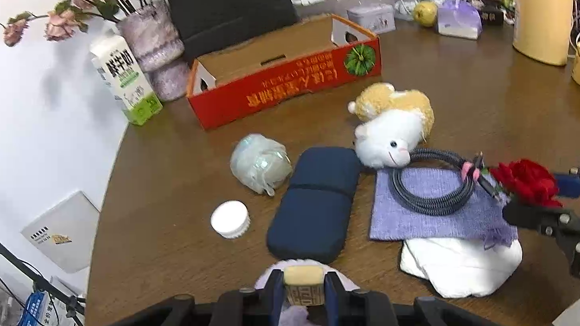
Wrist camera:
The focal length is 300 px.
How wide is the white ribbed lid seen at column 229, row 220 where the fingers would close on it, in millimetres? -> 41
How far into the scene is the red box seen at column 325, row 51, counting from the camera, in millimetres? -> 431
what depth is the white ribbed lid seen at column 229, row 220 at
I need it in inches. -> 12.3
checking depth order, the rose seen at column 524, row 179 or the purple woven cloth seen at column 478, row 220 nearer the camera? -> rose
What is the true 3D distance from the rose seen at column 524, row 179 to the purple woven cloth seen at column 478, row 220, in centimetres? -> 8.9
